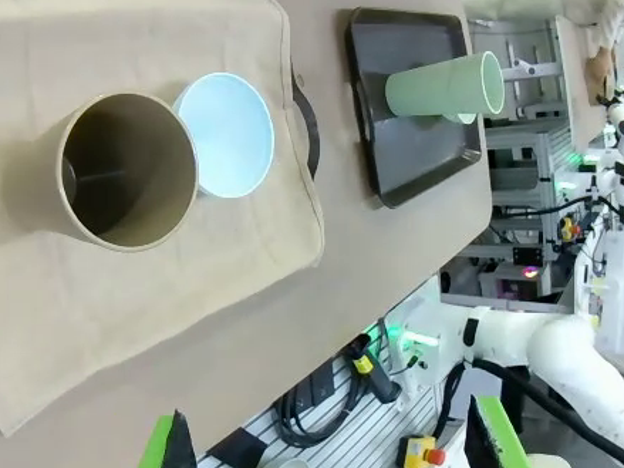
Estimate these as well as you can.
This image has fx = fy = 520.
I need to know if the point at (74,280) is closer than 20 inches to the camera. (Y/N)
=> Y
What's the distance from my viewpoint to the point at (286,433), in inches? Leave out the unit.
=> 31.8
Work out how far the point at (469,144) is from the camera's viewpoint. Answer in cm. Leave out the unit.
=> 98.1
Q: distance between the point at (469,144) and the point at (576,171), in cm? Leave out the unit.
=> 189.9
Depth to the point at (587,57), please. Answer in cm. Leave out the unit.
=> 223.1
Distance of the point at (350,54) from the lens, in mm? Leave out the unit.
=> 667
